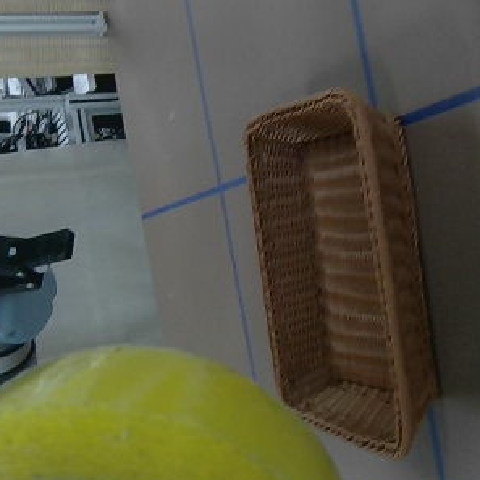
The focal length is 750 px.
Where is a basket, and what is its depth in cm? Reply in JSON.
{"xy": [336, 275], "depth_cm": 83.6}
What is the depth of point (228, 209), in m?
1.089
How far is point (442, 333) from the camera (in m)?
0.698
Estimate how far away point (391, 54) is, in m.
0.696
